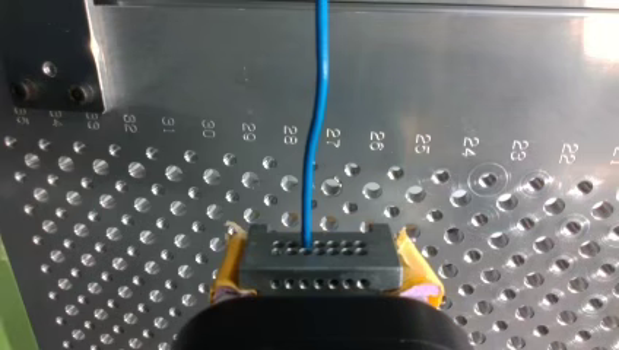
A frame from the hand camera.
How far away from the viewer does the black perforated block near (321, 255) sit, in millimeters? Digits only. 110
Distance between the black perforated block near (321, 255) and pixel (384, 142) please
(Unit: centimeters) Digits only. 10.0
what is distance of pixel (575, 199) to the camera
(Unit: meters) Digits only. 0.193
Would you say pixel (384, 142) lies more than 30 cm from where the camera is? no
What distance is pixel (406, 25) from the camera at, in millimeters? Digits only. 176
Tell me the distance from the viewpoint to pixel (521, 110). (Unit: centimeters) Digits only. 18.2
